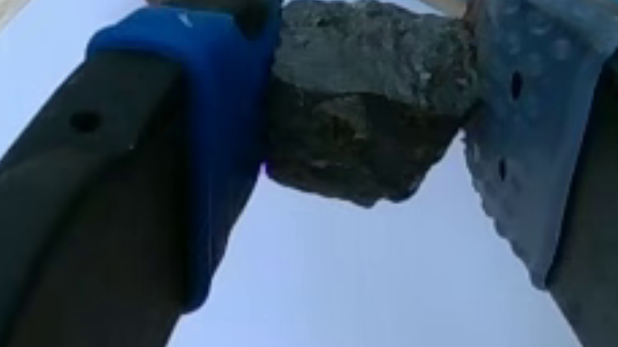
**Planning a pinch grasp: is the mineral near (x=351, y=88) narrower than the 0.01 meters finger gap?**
No

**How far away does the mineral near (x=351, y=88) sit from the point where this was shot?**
Approximately 0.134 meters

